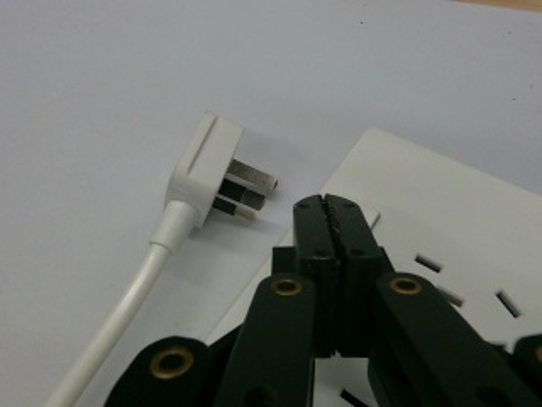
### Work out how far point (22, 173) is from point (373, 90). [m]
0.175 m.

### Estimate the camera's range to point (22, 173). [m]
0.180 m.

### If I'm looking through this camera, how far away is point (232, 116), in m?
0.186 m.

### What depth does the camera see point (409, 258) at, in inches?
4.3 in.

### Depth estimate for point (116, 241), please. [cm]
15.3 cm.

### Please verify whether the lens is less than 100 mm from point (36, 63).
No.

